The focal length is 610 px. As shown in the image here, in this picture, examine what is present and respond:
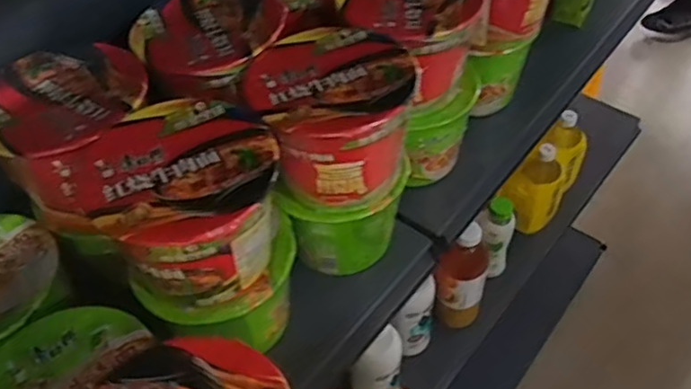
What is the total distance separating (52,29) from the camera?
526mm

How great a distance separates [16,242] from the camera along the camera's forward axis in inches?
20.20

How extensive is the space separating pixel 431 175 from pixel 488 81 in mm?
128

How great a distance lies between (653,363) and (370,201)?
1392mm

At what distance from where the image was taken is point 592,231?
1700 millimetres

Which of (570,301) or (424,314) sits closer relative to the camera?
(424,314)

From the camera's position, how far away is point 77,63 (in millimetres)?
502

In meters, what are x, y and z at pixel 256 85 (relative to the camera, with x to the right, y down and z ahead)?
(-0.069, -0.085, 0.477)

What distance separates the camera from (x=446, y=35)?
0.515 m

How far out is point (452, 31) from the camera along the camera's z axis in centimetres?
51.8

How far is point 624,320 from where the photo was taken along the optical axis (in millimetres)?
1634

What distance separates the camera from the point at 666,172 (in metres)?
1.789

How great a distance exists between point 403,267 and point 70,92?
36.1 cm

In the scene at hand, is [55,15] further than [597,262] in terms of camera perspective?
No

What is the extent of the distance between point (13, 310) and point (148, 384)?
0.185 m

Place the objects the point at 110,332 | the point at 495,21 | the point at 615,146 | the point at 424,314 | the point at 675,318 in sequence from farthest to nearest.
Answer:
the point at 675,318, the point at 615,146, the point at 424,314, the point at 495,21, the point at 110,332

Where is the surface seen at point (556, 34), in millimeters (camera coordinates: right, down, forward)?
(287, -217, 830)

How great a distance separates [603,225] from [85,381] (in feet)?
5.093

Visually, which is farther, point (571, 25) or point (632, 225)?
point (632, 225)

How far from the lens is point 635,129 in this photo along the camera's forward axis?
1.372 metres

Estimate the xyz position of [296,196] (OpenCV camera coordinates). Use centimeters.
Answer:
(-4.2, 0.2, 52.3)

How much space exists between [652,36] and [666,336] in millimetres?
1199

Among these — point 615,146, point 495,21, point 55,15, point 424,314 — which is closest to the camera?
point 55,15
